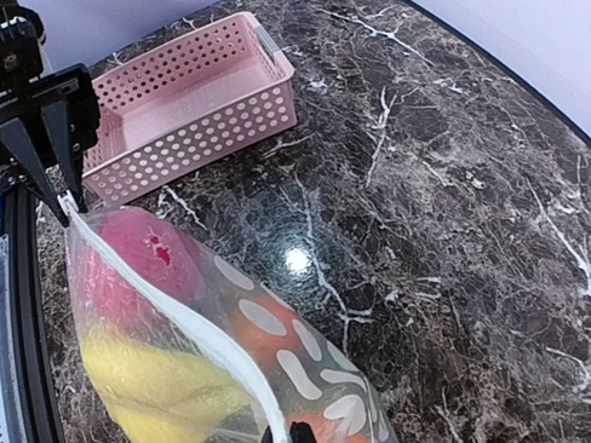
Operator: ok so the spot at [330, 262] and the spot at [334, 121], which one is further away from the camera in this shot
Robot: The spot at [334, 121].
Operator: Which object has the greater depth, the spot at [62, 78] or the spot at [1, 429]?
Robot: The spot at [1, 429].
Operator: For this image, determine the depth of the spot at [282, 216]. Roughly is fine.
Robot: About 46 centimeters.
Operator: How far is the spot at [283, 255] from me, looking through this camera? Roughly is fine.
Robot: About 43 centimeters.
